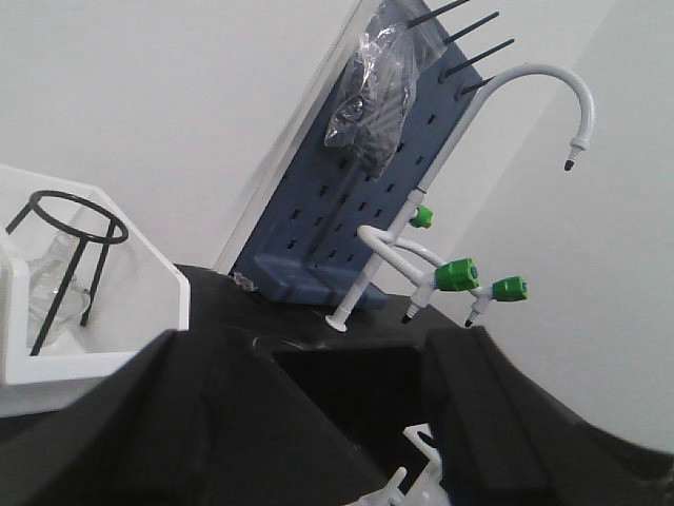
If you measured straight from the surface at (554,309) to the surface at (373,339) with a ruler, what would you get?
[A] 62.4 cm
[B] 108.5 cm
A
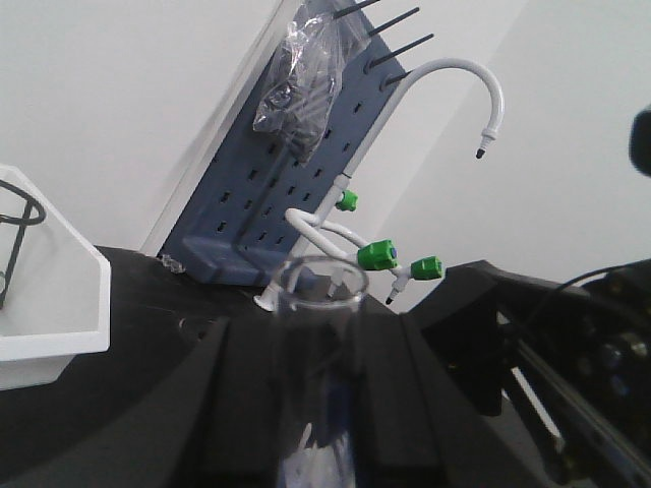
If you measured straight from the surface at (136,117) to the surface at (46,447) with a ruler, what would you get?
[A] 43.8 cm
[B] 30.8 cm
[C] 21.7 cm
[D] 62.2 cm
A
